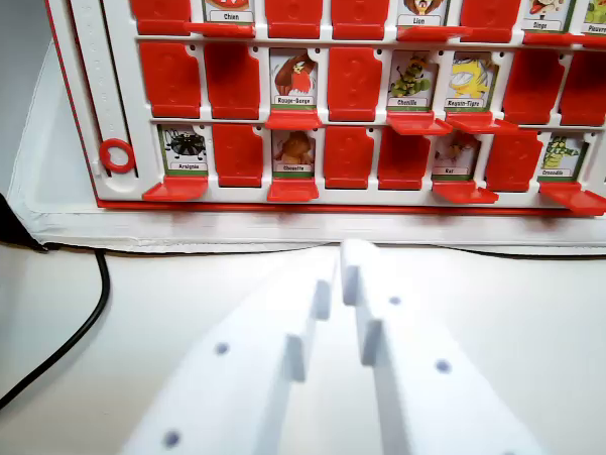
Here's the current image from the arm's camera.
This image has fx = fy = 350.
range to pixel column 498, row 125 - 17.9 cm
pixel column 150, row 348 camera depth - 20.6 cm
red-and-white flip-card game board (x, y) - column 107, row 97
depth of the bare white tabletop located at column 541, row 320 - 21.6 cm
